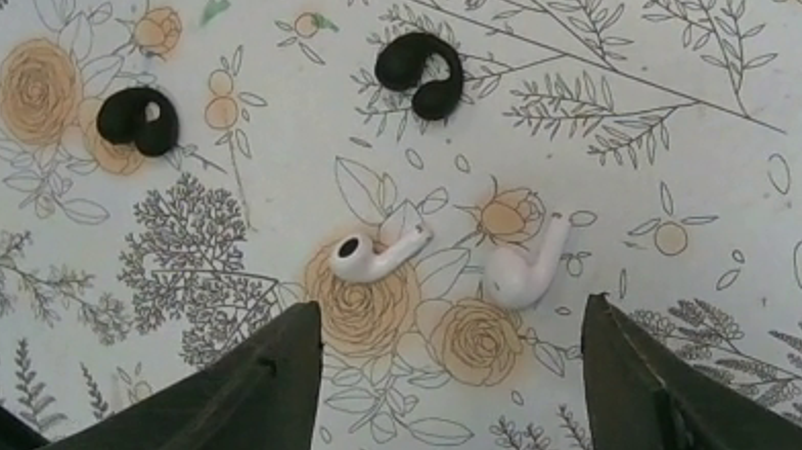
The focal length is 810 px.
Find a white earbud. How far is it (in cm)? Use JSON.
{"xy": [514, 281], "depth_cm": 22.9}
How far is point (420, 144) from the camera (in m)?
0.247
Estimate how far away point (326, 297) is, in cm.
25.8
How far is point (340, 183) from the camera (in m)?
0.256
